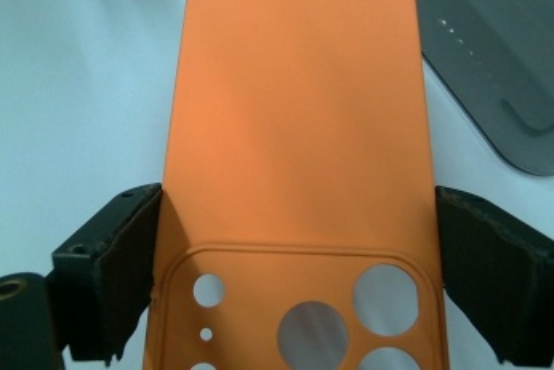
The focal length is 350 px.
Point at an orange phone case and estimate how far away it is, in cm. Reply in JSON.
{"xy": [300, 199], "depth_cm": 8.2}
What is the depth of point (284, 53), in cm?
9.4
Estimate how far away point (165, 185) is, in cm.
8.4
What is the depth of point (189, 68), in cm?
9.3
